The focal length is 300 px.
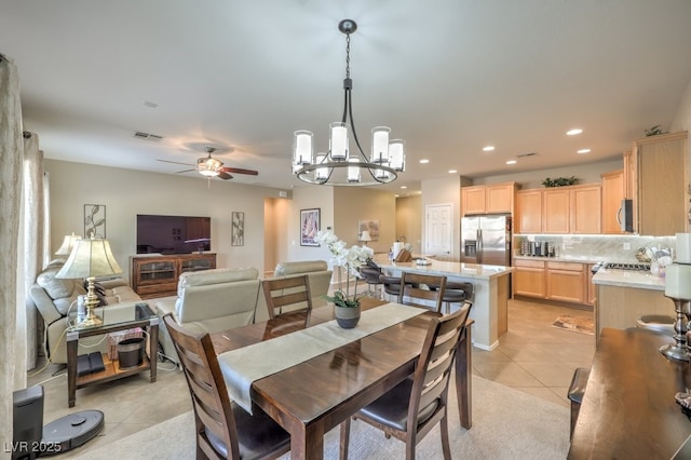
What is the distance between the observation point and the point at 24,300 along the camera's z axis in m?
2.16

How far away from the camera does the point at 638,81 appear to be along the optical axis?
2.51 metres

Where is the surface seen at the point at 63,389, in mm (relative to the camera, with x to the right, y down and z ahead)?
(-2478, 1397, 2643)

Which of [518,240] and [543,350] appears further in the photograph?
[518,240]

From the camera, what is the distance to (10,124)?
163 cm

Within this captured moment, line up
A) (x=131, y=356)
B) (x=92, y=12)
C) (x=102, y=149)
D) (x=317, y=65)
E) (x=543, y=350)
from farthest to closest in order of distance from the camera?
(x=102, y=149) > (x=543, y=350) > (x=131, y=356) > (x=317, y=65) > (x=92, y=12)

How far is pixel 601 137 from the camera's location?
4.00 meters

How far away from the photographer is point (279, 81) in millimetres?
2525

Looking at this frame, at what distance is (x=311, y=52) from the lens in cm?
211

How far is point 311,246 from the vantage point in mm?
8219

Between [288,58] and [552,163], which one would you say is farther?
[552,163]

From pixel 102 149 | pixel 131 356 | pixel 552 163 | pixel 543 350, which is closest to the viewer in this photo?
pixel 131 356

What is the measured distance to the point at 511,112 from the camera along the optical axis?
3.14 meters

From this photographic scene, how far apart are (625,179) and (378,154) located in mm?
3664

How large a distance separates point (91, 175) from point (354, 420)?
6.46m

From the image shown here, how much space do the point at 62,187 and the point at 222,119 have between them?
14.2ft

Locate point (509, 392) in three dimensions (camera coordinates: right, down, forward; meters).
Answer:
(1.41, 1.40, 2.60)

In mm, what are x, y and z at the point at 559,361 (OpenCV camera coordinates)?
(2309, 1413, 3244)

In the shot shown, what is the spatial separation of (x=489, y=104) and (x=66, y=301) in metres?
4.68

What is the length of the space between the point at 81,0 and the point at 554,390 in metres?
4.35

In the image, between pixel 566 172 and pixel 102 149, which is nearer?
pixel 102 149

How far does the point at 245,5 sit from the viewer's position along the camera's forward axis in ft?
5.51

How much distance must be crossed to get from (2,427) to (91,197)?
5429 mm
